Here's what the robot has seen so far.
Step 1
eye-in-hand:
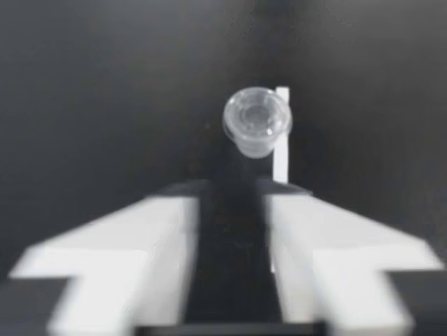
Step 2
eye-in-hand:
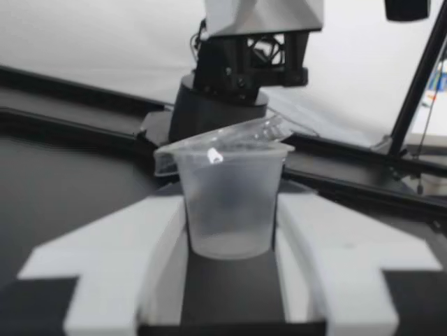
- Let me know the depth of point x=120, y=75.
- 885 millimetres
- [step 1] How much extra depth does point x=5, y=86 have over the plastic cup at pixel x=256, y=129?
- 66 millimetres
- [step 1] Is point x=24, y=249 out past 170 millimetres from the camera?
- yes
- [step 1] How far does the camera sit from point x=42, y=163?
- 310 millimetres
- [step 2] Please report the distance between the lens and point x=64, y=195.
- 448 millimetres
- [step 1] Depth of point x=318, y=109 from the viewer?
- 329 millimetres
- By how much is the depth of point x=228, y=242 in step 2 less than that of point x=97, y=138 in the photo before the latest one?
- 209 millimetres
